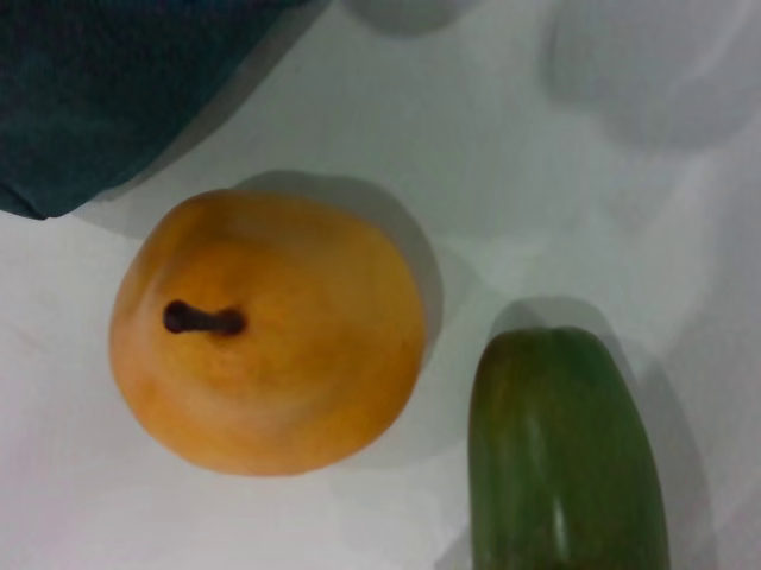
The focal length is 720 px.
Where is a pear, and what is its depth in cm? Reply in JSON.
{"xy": [268, 334], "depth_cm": 14.5}
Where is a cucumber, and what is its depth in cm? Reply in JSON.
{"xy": [565, 456], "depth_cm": 16.4}
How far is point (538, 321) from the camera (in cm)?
21.3
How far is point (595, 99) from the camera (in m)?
0.212
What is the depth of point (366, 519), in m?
0.218
